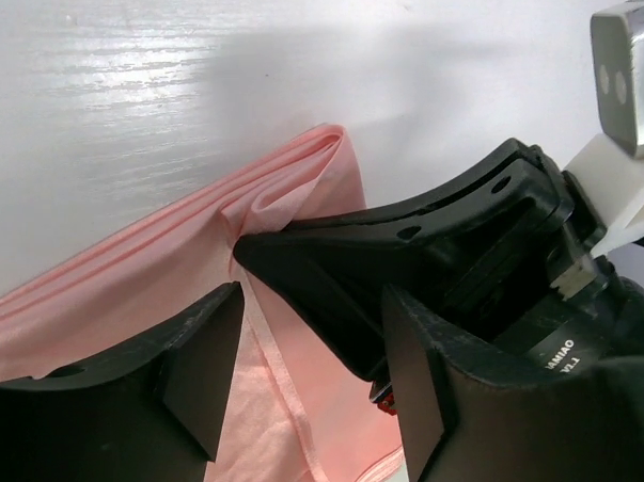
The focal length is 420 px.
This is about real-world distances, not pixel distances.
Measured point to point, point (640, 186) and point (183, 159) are 0.153 meters apart.
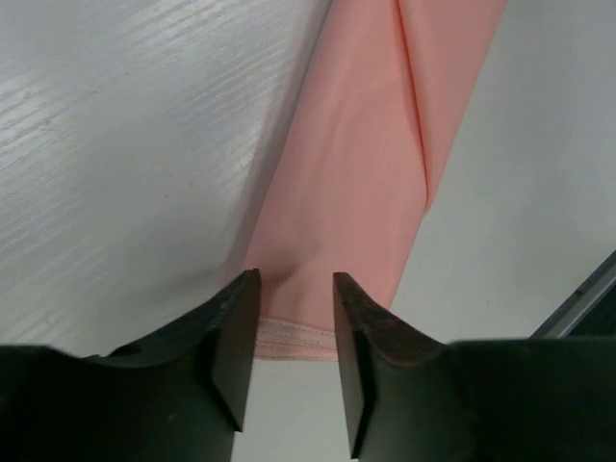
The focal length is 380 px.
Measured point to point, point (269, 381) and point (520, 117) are 0.209 meters apart.
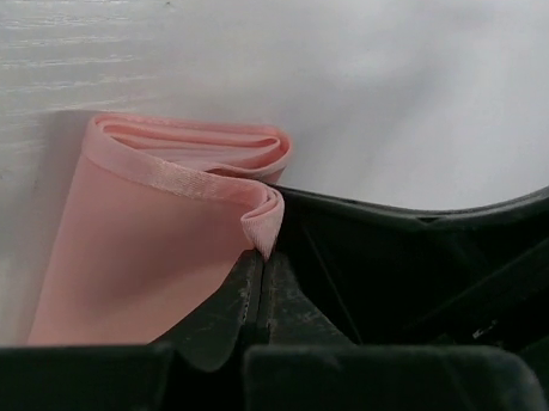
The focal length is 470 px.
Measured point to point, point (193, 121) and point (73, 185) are 0.045 meters apart.
